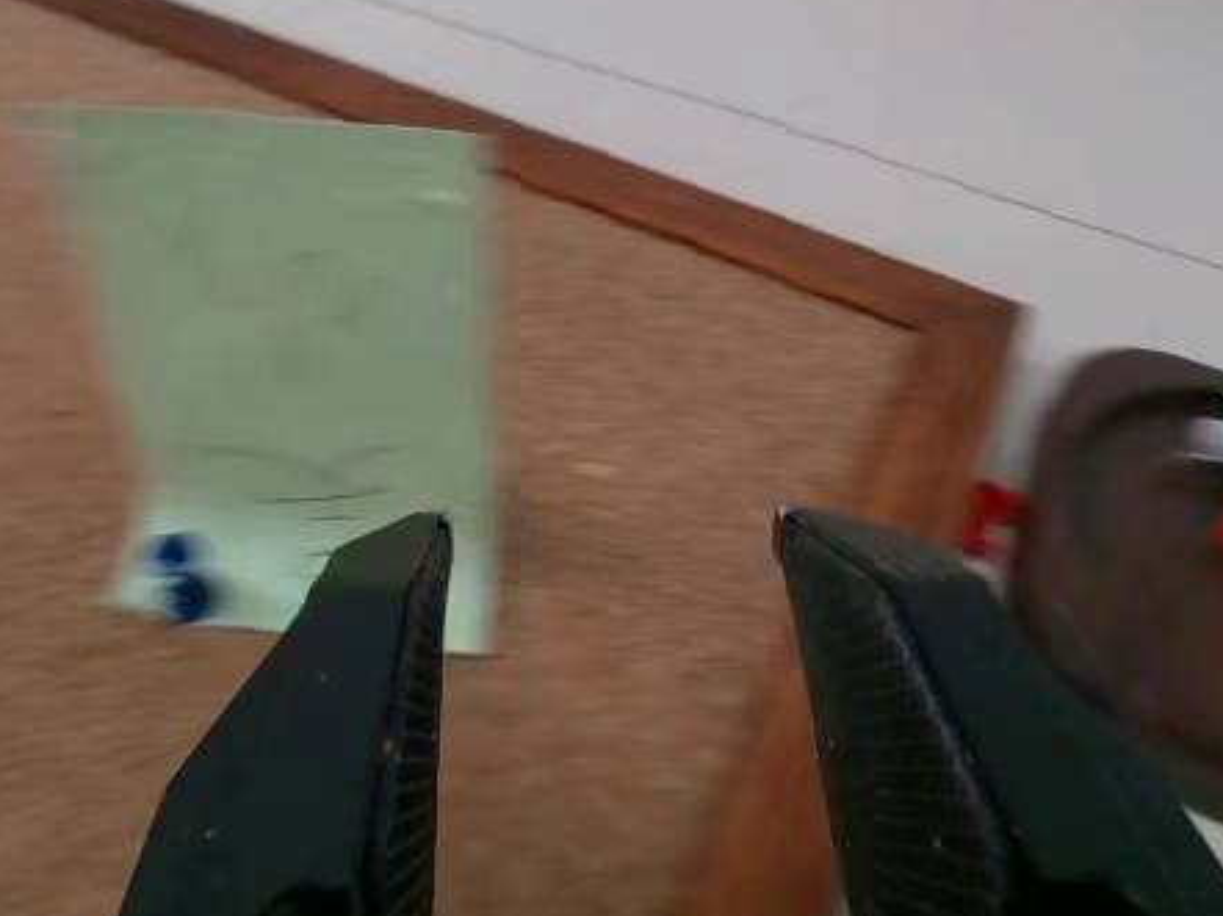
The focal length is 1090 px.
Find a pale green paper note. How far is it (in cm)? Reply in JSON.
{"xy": [289, 283], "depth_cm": 13.0}
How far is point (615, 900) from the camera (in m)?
0.125
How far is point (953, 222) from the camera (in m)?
0.244
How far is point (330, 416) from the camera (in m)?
0.143
